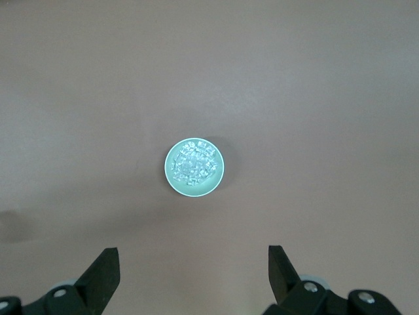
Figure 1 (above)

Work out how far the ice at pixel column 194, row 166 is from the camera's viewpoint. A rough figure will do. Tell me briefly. Maybe 60 centimetres.
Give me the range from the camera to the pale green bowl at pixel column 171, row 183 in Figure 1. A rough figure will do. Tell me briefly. Depth: 58 centimetres.
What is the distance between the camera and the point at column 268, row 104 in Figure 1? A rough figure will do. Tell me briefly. It's 62 centimetres away.
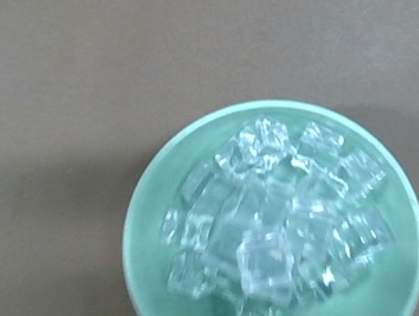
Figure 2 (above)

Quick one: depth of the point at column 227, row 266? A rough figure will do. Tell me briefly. 27 centimetres from the camera.
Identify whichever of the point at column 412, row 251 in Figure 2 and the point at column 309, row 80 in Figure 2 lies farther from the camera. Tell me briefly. Looks like the point at column 309, row 80 in Figure 2.
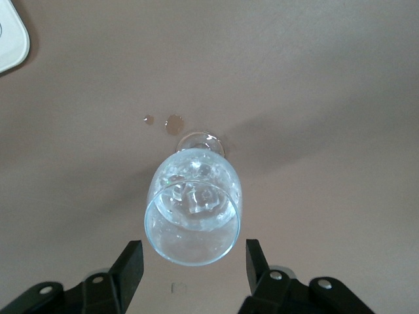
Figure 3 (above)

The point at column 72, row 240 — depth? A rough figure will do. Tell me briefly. Looks like 39 centimetres.
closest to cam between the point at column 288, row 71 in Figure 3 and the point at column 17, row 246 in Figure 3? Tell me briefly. The point at column 288, row 71 in Figure 3 is nearer.
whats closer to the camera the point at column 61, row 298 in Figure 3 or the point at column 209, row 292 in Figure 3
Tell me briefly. Going with the point at column 61, row 298 in Figure 3.
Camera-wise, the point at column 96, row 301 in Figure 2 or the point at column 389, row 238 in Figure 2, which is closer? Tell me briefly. The point at column 389, row 238 in Figure 2, it seems.
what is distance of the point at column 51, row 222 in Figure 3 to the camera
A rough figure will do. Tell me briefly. 38 centimetres, roughly.
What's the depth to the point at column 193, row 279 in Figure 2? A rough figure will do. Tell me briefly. Roughly 27 centimetres.
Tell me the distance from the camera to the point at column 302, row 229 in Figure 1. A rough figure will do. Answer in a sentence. The camera is 65 centimetres from the point at column 302, row 229 in Figure 1.
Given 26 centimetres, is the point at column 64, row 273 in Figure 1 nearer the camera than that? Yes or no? no
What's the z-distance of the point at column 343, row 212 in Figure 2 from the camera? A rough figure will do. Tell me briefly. It's roughly 25 centimetres from the lens.
